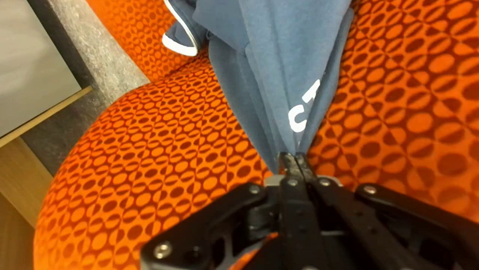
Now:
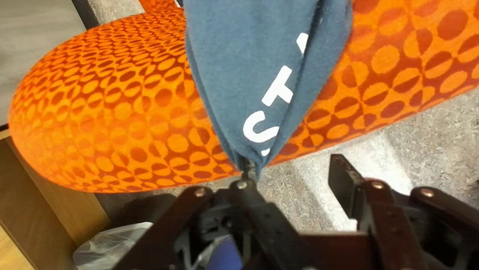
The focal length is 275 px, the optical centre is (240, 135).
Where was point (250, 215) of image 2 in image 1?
on the gripper
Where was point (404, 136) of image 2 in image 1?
hidden
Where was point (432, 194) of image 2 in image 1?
on the gripper
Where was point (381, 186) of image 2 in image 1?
on the gripper
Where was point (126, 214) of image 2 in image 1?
hidden
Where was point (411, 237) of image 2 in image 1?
on the gripper
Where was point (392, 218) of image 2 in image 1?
on the gripper
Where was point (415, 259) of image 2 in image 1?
on the gripper
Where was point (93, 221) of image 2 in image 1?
hidden
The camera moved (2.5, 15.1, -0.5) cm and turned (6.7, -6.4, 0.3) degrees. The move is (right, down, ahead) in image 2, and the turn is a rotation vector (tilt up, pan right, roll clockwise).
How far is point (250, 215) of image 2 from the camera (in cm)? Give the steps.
In image 1: it moves with the camera, so can't triangulate
Depth by eye ≈ 9.7 cm
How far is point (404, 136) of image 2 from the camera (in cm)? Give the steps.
In image 1: hidden, so can't triangulate
Depth by eye ≈ 113.6 cm
